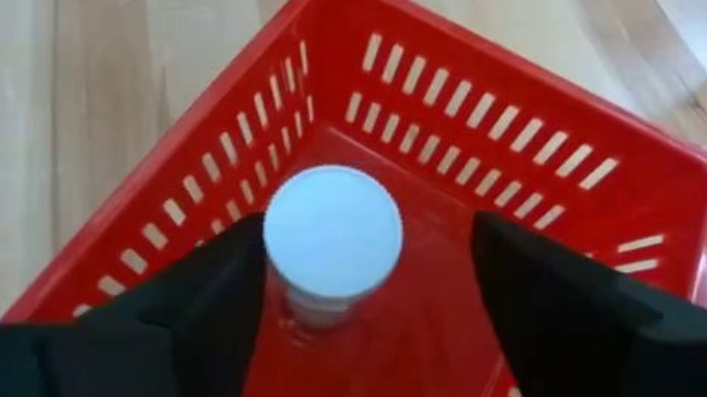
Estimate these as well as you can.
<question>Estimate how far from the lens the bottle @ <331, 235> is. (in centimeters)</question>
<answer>10</answer>
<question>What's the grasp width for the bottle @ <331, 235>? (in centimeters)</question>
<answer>3</answer>
